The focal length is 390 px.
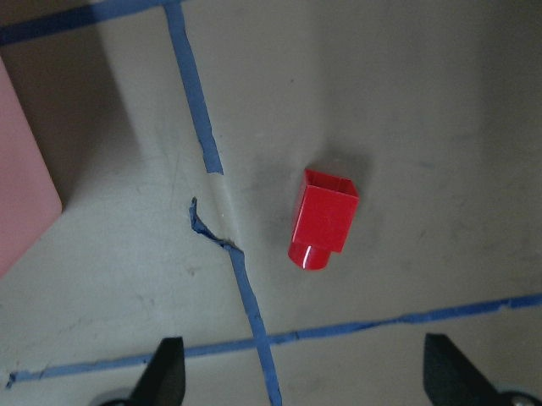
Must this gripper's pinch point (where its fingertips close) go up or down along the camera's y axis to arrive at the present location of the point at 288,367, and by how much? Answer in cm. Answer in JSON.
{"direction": "down", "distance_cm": 7.1}

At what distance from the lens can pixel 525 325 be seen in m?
0.287

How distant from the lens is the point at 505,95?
0.749 ft

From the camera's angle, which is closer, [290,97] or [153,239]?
[290,97]

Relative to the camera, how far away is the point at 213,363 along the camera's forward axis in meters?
0.307

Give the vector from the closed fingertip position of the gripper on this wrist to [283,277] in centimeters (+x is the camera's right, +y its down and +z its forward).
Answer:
(-0.4, -0.5, 11.7)

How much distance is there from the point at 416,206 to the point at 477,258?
60 millimetres

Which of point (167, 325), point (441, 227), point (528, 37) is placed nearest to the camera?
point (528, 37)

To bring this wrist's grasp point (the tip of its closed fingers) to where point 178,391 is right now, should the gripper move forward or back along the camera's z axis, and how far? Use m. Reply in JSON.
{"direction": "back", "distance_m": 0.023}

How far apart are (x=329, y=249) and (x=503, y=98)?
134 mm

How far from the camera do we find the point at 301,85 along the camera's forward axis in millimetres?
229

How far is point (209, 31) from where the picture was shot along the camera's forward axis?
0.720ft

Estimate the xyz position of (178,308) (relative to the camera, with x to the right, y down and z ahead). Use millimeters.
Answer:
(-69, 77, 288)

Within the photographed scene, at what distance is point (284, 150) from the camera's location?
243 millimetres

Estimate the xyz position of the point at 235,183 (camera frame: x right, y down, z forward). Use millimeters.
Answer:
(-24, -12, 252)

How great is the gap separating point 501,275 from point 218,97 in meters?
0.225

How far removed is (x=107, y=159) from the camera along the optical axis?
24.8cm

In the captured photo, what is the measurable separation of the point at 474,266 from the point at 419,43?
0.503ft

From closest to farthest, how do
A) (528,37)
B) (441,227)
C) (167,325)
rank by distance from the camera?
(528,37), (441,227), (167,325)

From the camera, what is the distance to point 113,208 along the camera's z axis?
0.854 ft

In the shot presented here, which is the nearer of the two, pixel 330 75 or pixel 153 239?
pixel 330 75

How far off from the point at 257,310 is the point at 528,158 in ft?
0.670

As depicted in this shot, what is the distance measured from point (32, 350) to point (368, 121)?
30.4cm

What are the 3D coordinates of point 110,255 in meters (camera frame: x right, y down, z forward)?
(-0.113, 0.037, 0.274)

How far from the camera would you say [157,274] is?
10.96 inches

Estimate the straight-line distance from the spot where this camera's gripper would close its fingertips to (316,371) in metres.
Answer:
0.166

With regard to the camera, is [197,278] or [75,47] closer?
[75,47]
